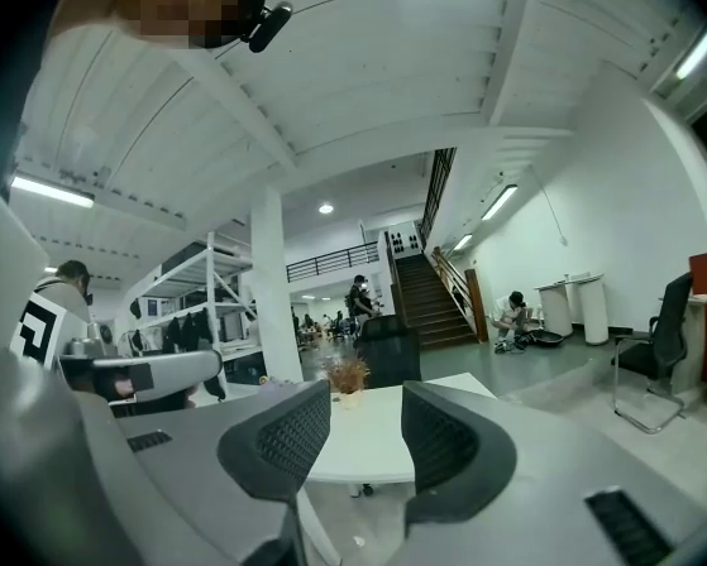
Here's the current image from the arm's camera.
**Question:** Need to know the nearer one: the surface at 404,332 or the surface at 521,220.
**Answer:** surface at 404,332

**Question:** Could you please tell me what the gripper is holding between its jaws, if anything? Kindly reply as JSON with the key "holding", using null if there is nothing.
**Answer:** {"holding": null}

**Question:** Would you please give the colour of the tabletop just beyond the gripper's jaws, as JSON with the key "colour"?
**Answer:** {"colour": "white"}

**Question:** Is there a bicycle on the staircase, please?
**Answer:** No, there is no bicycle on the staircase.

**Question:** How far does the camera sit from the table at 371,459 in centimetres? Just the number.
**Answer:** 44

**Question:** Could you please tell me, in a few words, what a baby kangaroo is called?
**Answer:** A joey

